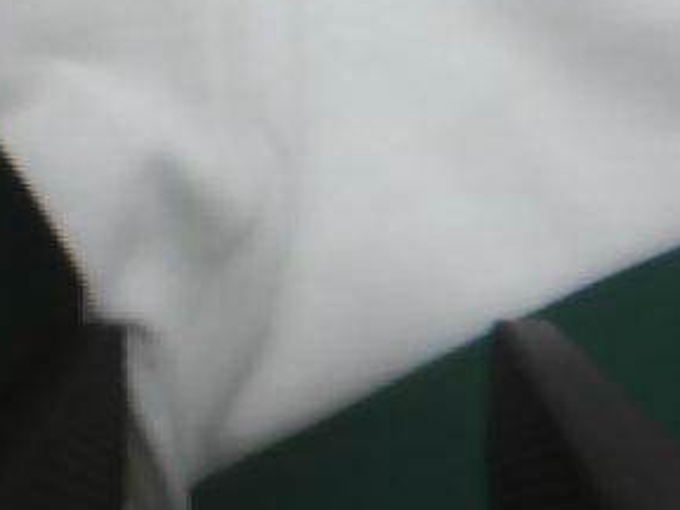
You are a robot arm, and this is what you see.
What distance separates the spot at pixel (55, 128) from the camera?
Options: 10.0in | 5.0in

5.0in

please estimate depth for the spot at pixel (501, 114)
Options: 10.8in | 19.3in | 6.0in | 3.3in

6.0in

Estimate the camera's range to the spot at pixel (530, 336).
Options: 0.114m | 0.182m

0.114m

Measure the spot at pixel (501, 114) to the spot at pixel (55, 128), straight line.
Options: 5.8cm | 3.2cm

5.8cm

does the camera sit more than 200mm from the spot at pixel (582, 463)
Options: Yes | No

No

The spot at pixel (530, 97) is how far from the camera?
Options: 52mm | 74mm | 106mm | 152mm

152mm

